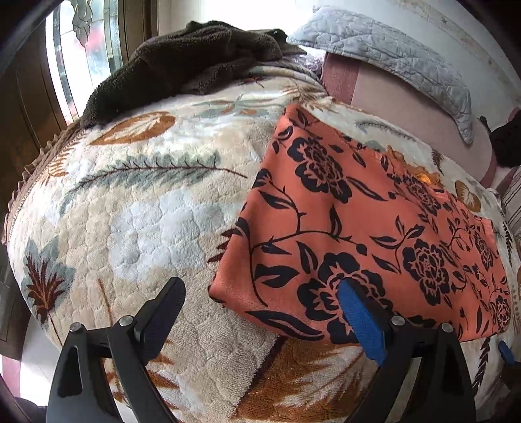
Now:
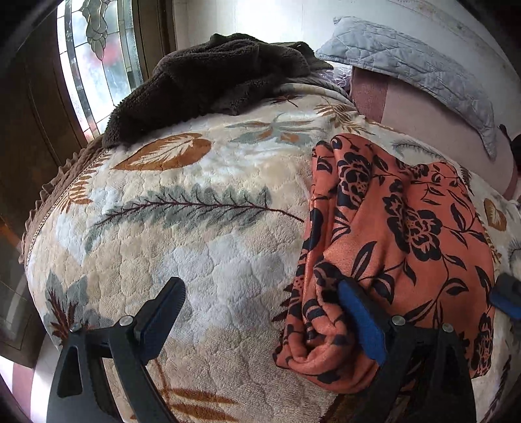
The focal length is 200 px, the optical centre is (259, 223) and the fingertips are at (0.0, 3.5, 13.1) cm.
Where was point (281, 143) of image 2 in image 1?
[238, 116]
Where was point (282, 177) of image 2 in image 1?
[232, 142]
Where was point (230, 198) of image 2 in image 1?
[184, 162]
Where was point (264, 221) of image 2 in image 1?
[210, 178]
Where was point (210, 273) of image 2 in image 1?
[158, 221]
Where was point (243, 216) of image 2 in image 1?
[192, 174]
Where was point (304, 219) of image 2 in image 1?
[248, 176]
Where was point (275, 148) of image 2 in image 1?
[231, 120]
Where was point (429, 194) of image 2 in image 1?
[381, 167]
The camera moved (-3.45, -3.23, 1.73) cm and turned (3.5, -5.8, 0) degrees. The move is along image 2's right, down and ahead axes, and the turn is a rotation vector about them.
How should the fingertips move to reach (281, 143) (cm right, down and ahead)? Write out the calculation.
Match in image 1: (238, 116)
Lens distortion: too large to triangulate
Depth ≈ 26.2 cm
Right of the camera ≈ 3.1 cm
Down from the camera ≈ -11.1 cm
From the fingertips = (right, down, depth) − fingertips = (3.1, -11.1, 26.2) − (0.0, 3.5, 13.1) = (3.1, -14.6, 13.1) cm
Would the fingertips close on that exact spot? no
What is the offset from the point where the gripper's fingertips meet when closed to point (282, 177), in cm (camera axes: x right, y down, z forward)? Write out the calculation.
Match in image 1: (232, 142)
Lens distortion: too large to triangulate
Depth ≈ 21.6 cm
Right of the camera ≈ 2.5 cm
Down from the camera ≈ -5.2 cm
From the fingertips = (right, down, depth) − fingertips = (2.5, -5.2, 21.6) − (0.0, 3.5, 13.1) = (2.5, -8.7, 8.5) cm
Would the fingertips close on that exact spot? no
